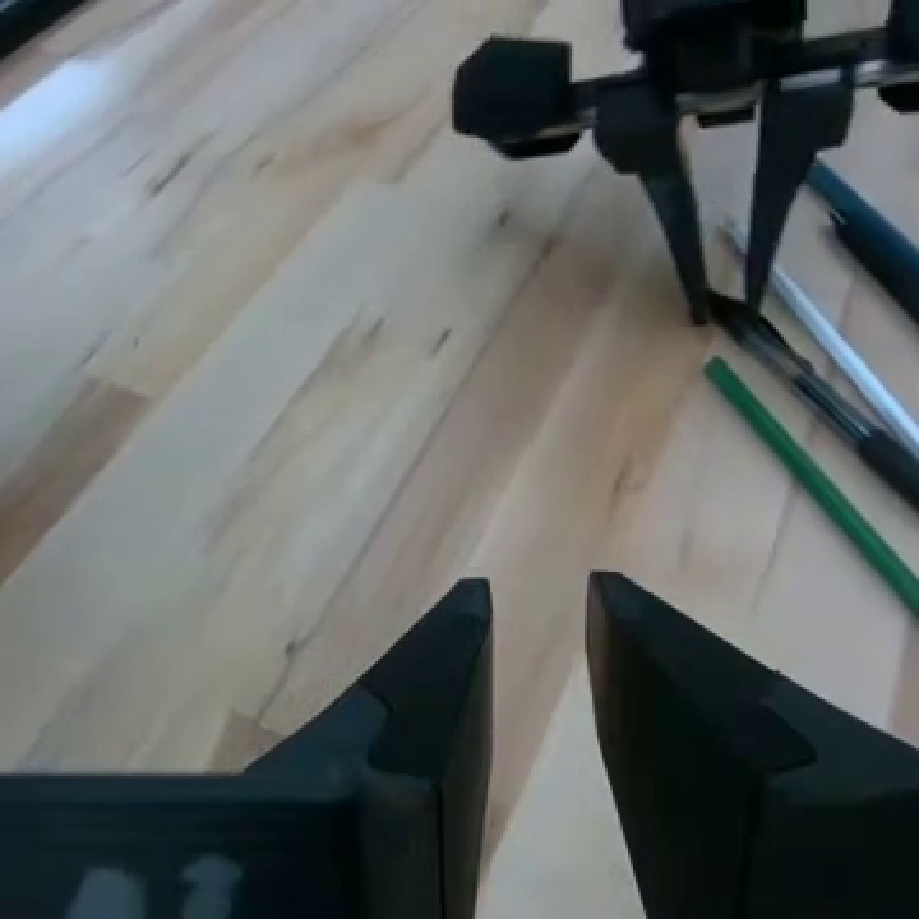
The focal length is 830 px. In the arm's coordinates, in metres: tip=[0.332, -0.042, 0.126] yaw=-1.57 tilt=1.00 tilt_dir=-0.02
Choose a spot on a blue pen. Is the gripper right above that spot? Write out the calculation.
Blue pen: at (833, 190)
Where the gripper would land: (481, 853)
Offset right in the image ≈ 0.160 m
Offset up in the image ≈ 0.266 m
Image right, in the arm's axes = (cos(yaw), sin(yaw)) = (cos(-1.57), sin(-1.57)) = (0.001, -1.000)
Image up, in the arm's axes = (-sin(yaw), cos(yaw)) = (1.000, 0.001)
Move = offset right · image right + offset up · image up = 0.160 · (0.001, -1.000) + 0.266 · (1.000, 0.001) = (0.266, -0.160) m
New position = tip + move = (0.332, -0.042) + (0.266, -0.160) = (0.598, -0.202) m
Distance to move = √(0.266² + (-0.160)²) = 0.310 m
Lined up (within 0.02 m)? 0.310 ≥ 0.02, so no
